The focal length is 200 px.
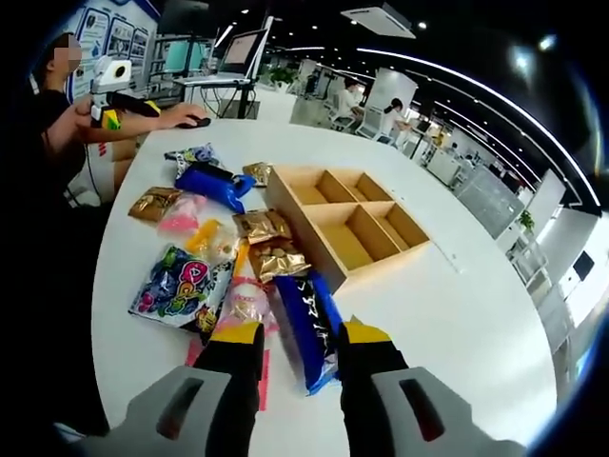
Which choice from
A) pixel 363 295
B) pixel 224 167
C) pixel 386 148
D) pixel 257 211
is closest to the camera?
pixel 363 295

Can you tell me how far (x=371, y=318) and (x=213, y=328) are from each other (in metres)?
0.17

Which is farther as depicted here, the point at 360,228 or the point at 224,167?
the point at 224,167

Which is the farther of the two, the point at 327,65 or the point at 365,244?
the point at 327,65

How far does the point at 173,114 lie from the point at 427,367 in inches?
29.75

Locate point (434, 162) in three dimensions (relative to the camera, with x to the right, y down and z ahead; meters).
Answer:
(3.437, -1.798, 4.103)

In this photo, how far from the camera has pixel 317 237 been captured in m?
0.21

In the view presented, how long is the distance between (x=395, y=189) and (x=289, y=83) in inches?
75.30

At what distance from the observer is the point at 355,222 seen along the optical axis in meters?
0.29

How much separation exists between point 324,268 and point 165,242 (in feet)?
0.61

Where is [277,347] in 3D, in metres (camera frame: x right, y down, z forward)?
(-0.021, 0.102, 0.157)

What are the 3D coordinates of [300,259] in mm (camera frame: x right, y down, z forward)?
(-1, 30, 220)

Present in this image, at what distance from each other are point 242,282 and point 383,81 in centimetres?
616.8

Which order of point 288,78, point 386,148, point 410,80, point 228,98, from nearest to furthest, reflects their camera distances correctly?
point 386,148
point 228,98
point 288,78
point 410,80

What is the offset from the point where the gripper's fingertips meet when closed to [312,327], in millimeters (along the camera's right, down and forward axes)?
(-2, 20, 18)

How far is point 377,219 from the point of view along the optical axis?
340 mm

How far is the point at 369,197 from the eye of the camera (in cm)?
38.1

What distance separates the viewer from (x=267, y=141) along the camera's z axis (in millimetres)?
495

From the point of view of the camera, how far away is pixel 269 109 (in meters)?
1.75

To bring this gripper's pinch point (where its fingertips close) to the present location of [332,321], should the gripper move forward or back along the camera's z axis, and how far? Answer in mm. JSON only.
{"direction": "forward", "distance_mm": 22}

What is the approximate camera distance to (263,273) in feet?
0.65

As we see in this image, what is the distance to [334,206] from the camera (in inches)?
10.36

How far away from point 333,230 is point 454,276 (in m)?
0.27

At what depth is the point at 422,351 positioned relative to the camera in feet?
0.59

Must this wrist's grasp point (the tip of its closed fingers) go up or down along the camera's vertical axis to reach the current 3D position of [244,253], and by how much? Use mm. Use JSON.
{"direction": "up", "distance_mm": 33}

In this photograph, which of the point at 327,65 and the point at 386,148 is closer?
the point at 386,148

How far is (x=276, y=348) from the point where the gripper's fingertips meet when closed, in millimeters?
65
